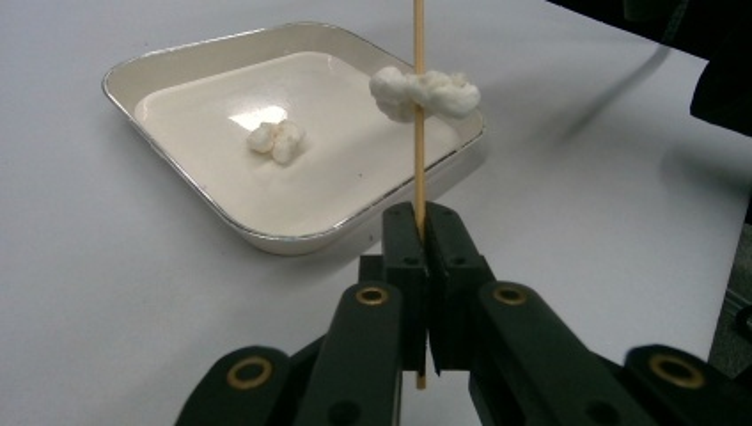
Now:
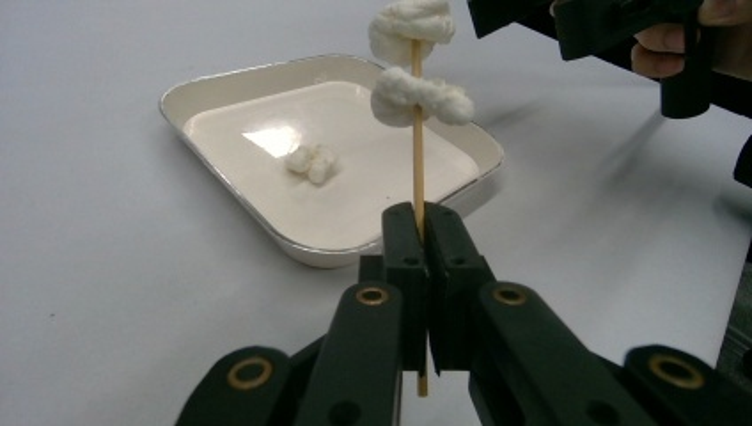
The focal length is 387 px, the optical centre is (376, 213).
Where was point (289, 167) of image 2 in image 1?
[251, 147]
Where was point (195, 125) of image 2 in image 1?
[148, 106]
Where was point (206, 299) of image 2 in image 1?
[158, 297]
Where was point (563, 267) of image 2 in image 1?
[548, 240]
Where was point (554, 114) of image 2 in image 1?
[538, 77]
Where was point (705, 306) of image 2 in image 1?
[696, 273]
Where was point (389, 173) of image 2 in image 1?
[361, 148]
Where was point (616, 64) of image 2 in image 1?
[603, 22]
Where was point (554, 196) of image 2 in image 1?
[539, 164]
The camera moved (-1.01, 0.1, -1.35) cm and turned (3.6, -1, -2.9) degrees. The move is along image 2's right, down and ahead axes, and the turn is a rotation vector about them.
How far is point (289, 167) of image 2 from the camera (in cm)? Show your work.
In image 1: (251, 147)
Lens distortion: small
Without the rotation = (251, 147) rotated by (-3.6, 1, 2.9) degrees = (262, 166)
Parallax in x = 262 - 289 = -27 px
Pixels from centre = 262 - 376 = -114 px
Depth = (focal length · move right - pixels from centre · move ahead) / parallax = (387 · (-1.01) - (-114) · (-1.35)) / (-27) = (-390.87 - 153.9) / (-27) = -544.77 / (-27) = 20.2 cm
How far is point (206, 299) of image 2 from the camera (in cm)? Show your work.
In image 1: (158, 297)
Lens distortion: small
Without the rotation = (158, 297) rotated by (-3.6, 1, 2.9) degrees = (159, 311)
Parallax in x = 159 - 206 = -47 px
Pixels from centre = 159 - 376 = -217 px
Depth = (focal length · move right - pixels from centre · move ahead) / parallax = (387 · (-1.01) - (-217) · (-1.35)) / (-47) = (-390.87 - 292.95) / (-47) = -683.82 / (-47) = 14.5 cm
